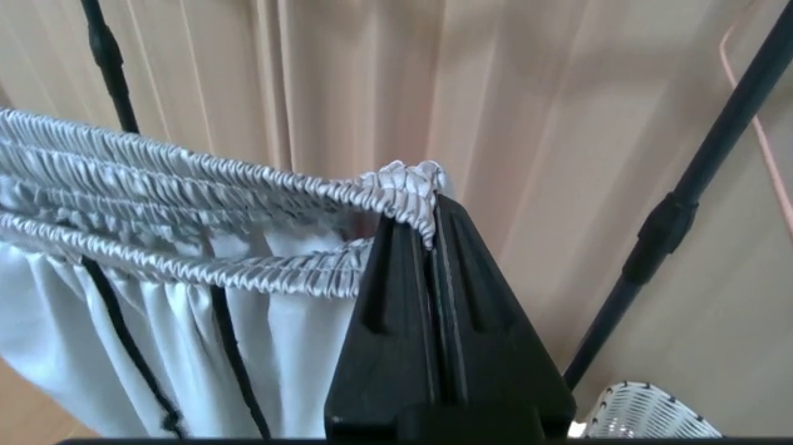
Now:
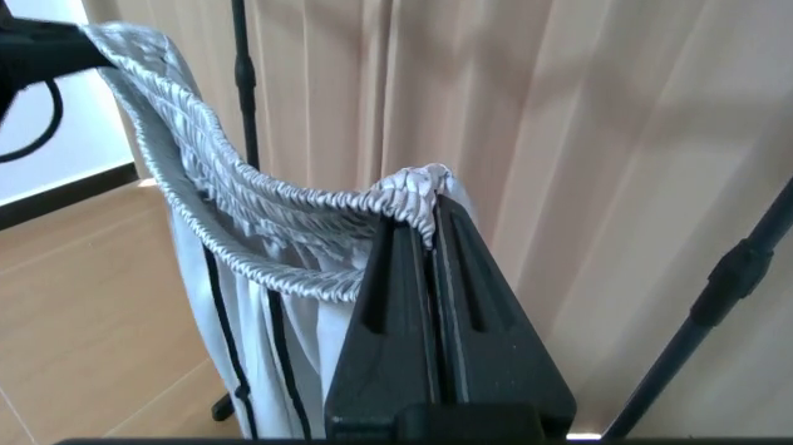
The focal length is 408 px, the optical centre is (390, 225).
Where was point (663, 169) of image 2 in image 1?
[582, 120]
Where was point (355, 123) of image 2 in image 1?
[257, 94]
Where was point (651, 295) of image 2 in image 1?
[579, 246]
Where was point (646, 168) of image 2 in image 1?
[566, 120]
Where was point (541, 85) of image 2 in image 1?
[453, 38]
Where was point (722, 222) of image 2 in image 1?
[639, 169]
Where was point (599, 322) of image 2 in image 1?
[532, 278]
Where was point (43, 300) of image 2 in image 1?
out of view
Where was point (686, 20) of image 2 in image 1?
out of view
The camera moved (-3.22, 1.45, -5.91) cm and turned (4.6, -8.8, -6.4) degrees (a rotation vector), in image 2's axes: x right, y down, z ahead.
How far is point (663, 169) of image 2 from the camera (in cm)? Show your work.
Same point in image 1: (582, 120)
Lens distortion: small
Corrected for the turn = (582, 120) rotated by (-4.6, 8.8, 6.4) degrees = (671, 173)
Disparity in x = 671 - 663 = 8 px, too small to triangulate
Estimated depth ≈ 63.2 cm
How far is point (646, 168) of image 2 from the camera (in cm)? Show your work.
Same point in image 1: (566, 120)
Lens distortion: small
Corrected for the turn = (566, 120) rotated by (-4.6, 8.8, 6.4) degrees = (652, 172)
Disparity in x = 652 - 646 = 6 px, too small to triangulate
Estimated depth ≈ 64.0 cm
